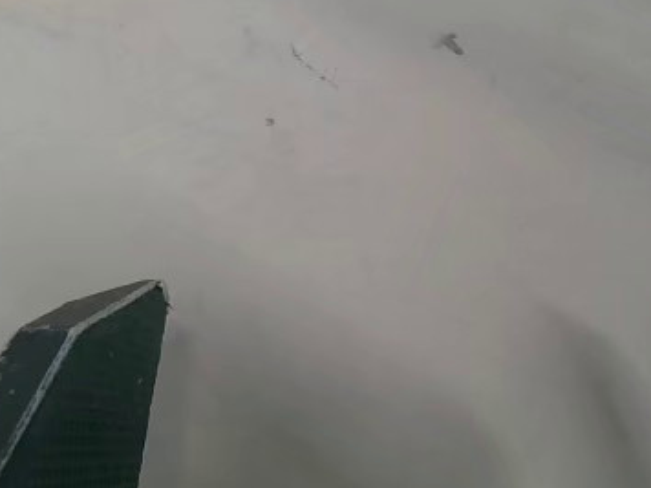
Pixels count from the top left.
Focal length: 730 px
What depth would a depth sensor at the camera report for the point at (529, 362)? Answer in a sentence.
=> The z-distance from the camera to the point at (529, 362) is 11.7 cm.
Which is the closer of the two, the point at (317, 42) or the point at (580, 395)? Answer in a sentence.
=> In the depth comparison of the point at (317, 42) and the point at (580, 395), the closer one is the point at (580, 395).
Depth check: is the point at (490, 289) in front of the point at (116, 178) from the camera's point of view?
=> yes
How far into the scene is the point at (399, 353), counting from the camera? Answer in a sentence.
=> The distance between the lens and the point at (399, 353) is 11.9 cm.
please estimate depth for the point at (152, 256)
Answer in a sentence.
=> From where the picture was taken, the point at (152, 256) is about 13.5 cm away.
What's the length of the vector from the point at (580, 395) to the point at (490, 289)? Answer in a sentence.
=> The distance from the point at (580, 395) to the point at (490, 289) is 2.4 cm.
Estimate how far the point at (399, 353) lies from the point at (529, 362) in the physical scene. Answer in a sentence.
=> From the point at (529, 362) to the point at (399, 353) it is 2.1 cm.
